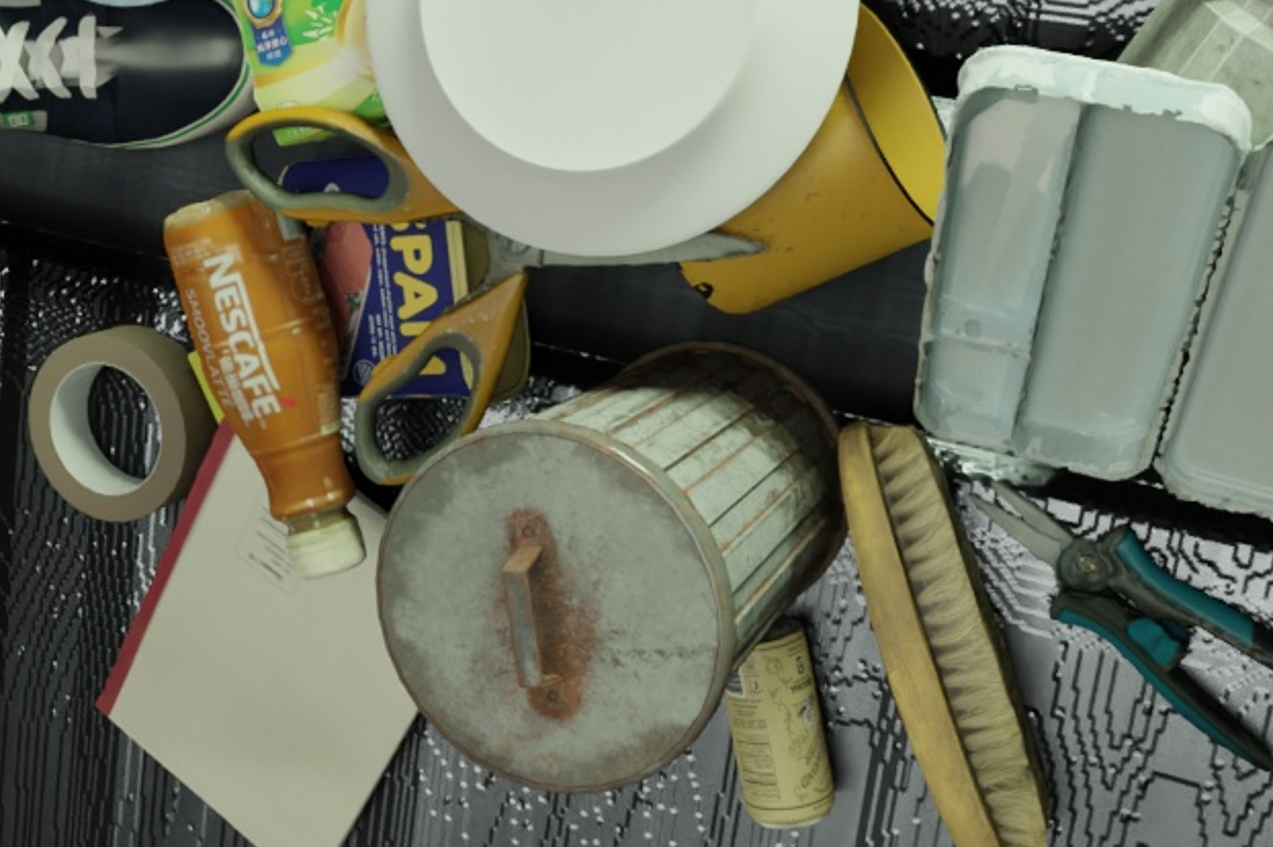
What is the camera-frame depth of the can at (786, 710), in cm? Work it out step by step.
Edges: (776, 622), (809, 826)
Physical span parallel to the image plane ≈ 8.7 cm
Span in the image = √((809 - 776)² + (826 - 622)²) = 207 px
Focal length ≈ 1880 px
Distance from the camera = focal length × physical span / span in the image = 1880 × 8.7 / 207 = 79.0 cm
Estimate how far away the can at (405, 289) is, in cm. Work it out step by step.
Edges: (354, 150), (354, 390)
Physical span parallel to the image plane ≈ 10.6 cm
Span in the image = 390 - 150 = 240 px
Distance from the camera = focal length × physical span / span in the image = 1880 × 10.6 / 240 = 83.0 cm
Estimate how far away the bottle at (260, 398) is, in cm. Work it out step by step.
Edges: (225, 193), (326, 575)
Physical span parallel to the image plane ≈ 16.9 cm
Span in the image = √((326 - 225)² + (575 - 193)²) = 395 px
Distance from the camera = focal length × physical span / span in the image = 1880 × 16.9 / 395 = 80.4 cm
